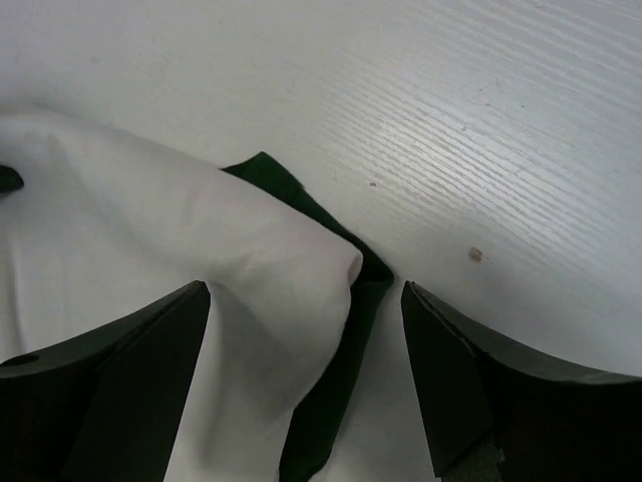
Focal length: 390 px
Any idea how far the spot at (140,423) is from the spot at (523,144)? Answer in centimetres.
16.7 centimetres.
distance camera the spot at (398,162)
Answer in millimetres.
179 millimetres.
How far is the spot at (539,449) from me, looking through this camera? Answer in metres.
0.060 metres.
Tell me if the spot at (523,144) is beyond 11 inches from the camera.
No.
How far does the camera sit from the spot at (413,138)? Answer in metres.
0.176 metres.
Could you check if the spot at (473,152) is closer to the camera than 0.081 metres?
No.
